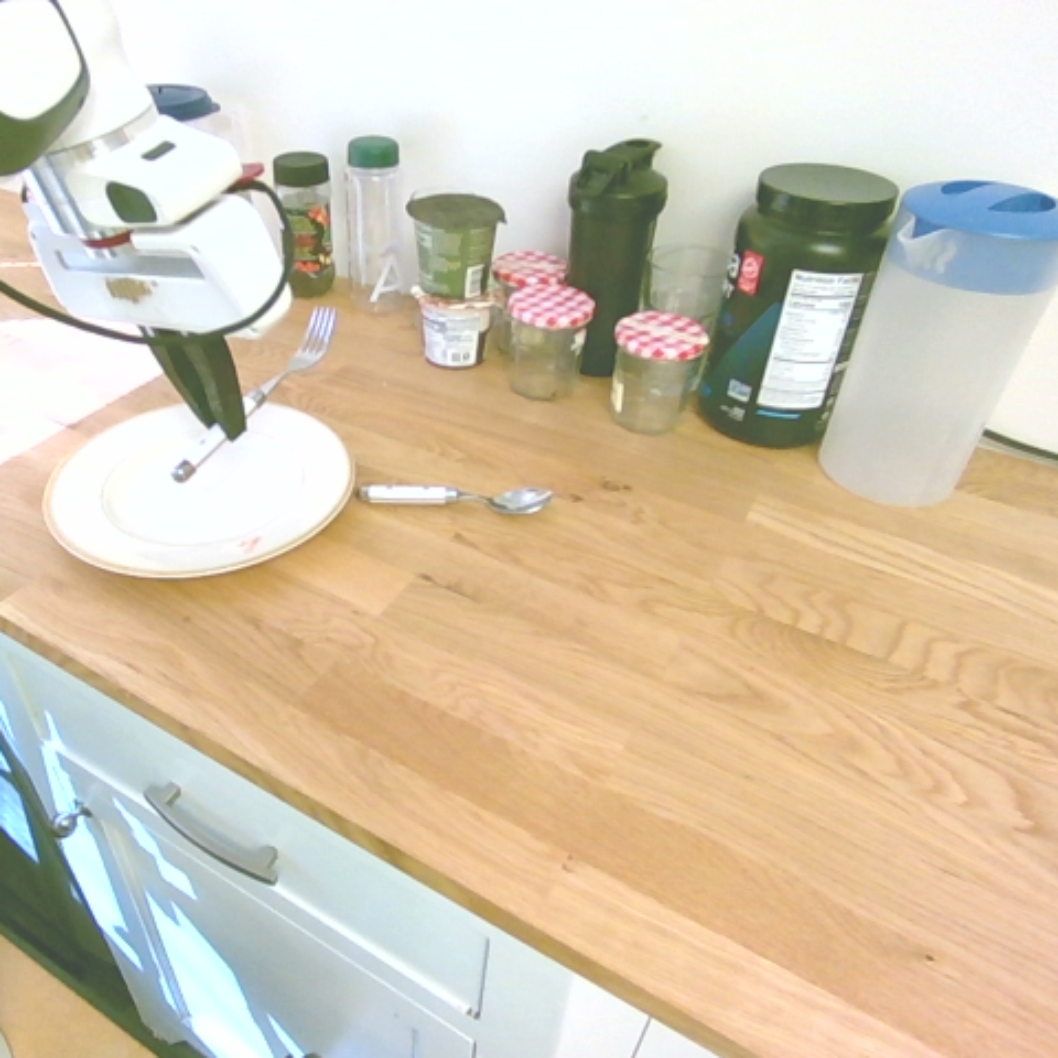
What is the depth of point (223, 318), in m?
0.520
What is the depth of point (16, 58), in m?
0.376
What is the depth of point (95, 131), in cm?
46.6
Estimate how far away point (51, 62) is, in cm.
39.4
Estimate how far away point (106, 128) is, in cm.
46.8
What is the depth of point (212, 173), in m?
0.474
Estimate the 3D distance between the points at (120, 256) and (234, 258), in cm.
10.1
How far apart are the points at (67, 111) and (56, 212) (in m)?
0.106
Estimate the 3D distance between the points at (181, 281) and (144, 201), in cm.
6.0
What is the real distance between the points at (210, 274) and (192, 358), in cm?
9.2
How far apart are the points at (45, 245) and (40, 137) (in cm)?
19.3
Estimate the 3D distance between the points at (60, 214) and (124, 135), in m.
0.060
